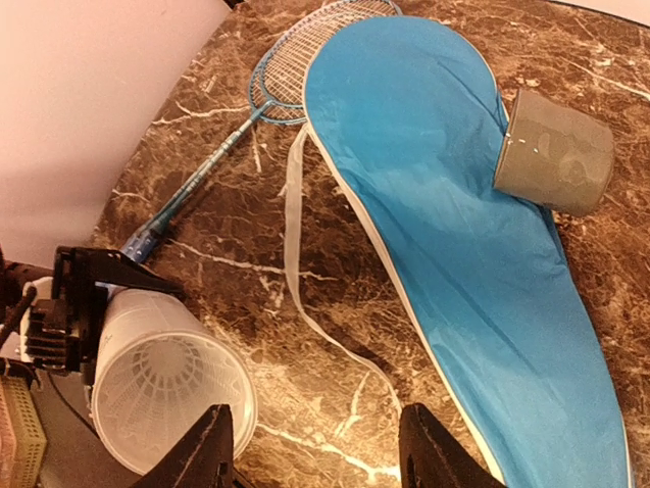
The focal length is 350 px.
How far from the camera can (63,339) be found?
0.145 meters

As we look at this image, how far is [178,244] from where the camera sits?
46.9 centimetres

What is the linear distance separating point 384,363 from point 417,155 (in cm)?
19.4

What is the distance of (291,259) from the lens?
1.236ft

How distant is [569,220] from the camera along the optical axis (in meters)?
0.265

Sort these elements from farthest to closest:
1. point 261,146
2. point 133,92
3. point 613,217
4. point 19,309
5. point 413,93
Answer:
point 133,92 > point 261,146 > point 413,93 > point 613,217 > point 19,309

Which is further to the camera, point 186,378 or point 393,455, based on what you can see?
point 393,455

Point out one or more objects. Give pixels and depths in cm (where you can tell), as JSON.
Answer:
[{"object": "rackets", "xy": [294, 54], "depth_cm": 48.0}, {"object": "dark cap", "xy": [554, 152], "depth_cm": 21.1}, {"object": "shuttlecock", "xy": [166, 381]}]

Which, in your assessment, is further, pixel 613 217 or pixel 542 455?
pixel 613 217

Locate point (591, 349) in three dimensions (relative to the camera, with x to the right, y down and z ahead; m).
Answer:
(0.203, 0.080, 0.205)

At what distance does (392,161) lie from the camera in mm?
326

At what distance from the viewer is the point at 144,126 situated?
2.159 ft

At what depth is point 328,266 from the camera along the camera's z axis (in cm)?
35.7

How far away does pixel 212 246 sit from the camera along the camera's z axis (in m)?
0.436

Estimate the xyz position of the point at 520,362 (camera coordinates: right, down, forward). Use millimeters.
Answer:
(149, 90, 227)

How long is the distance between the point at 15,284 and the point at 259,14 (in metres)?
0.651

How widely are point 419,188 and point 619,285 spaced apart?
0.207 metres

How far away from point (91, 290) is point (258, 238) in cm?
21.3
